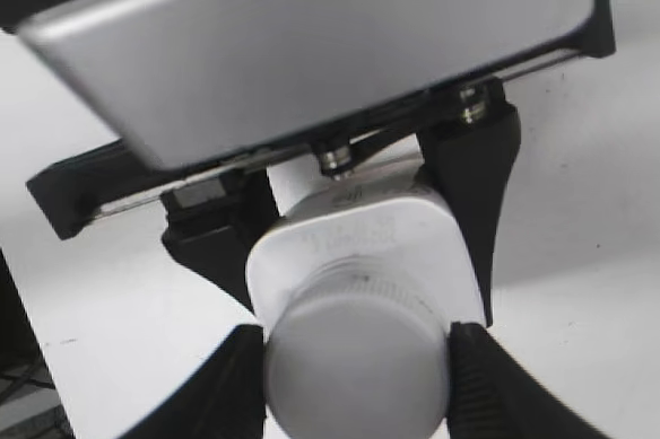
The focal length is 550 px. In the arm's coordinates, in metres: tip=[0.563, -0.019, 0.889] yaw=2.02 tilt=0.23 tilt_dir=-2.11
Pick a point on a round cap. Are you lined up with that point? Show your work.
Round cap: at (356, 385)
Spot straight below the gripper: (359, 366)
Error right in the image ≈ 0.001 m
Error up in the image ≈ 0.000 m
Image right, in the arm's axes = (cos(yaw), sin(yaw)) = (cos(2.02), sin(2.02)) = (-0.434, 0.901)
Image up, in the arm's axes = (-sin(yaw), cos(yaw)) = (-0.901, -0.434)
Move = error right · image right + error up · image up = 0.001 · (-0.434, 0.901) + 0.000 · (-0.901, -0.434) = (0.000, 0.001) m
Goal = tip + move = (0.563, -0.019) + (0.000, 0.001) = (0.563, -0.018) m
Length of the move = √(0.000² + 0.001²) = 0.001 m
Lined up (within 0.02 m)? 0.001 < 0.02, so yes
